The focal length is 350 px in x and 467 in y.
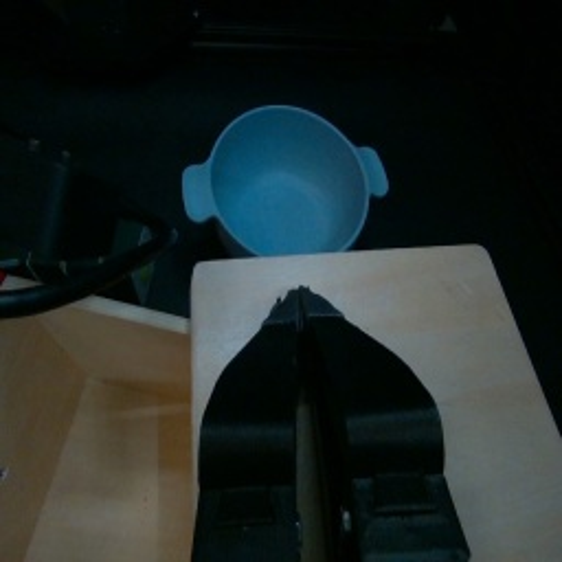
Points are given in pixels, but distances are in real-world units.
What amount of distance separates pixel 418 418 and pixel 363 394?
0.013 meters

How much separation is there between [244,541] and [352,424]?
28 millimetres

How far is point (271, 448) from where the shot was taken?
7.1cm

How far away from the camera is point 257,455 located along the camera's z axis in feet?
0.232

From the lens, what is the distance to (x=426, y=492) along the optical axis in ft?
0.230

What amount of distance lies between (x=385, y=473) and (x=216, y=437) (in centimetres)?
3.6

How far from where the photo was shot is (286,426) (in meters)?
0.073

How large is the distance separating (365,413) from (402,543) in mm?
19

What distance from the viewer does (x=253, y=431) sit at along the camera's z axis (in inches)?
2.84

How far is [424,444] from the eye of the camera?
71 mm

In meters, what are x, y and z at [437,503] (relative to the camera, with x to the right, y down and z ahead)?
(0.031, 0.034, 0.069)

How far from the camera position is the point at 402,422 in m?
0.073

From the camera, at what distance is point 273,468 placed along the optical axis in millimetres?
71

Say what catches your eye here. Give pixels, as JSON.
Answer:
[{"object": "light blue bowl", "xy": [282, 187]}]

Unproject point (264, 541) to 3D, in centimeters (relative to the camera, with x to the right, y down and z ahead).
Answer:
(-0.3, 3.7, 6.5)
